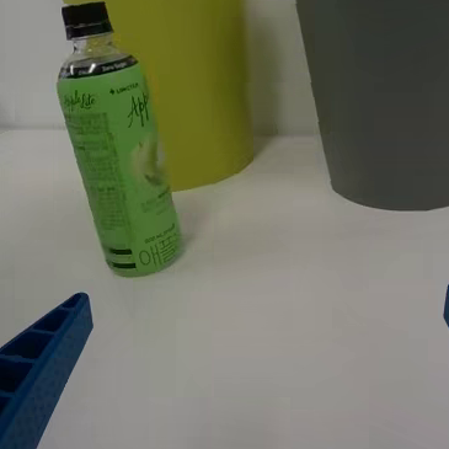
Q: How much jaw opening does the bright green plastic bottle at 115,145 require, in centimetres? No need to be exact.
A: around 6cm
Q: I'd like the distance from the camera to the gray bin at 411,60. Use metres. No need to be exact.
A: around 0.37m
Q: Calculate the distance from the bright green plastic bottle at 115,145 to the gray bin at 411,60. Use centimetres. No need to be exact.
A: around 23cm
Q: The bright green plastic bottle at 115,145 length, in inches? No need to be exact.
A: around 8in
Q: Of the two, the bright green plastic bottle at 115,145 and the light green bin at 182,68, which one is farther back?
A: the light green bin
